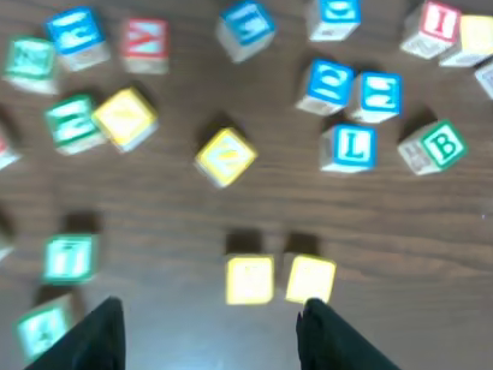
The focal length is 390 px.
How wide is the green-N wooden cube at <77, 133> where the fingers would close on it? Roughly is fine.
The breadth of the green-N wooden cube at <77, 133> is about 1in.

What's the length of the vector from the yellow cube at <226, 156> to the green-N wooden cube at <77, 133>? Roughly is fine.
The estimated distance from the green-N wooden cube at <77, 133> to the yellow cube at <226, 156> is 4in.

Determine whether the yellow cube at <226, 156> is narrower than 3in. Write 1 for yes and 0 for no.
1

